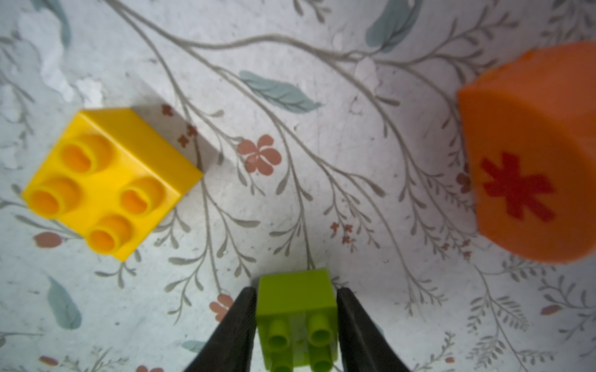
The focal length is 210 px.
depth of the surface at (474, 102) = 7cm
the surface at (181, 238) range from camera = 9cm
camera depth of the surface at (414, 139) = 8cm
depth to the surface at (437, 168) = 9cm
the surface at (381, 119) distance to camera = 8cm
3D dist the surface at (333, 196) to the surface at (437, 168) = 4cm
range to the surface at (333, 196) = 9cm
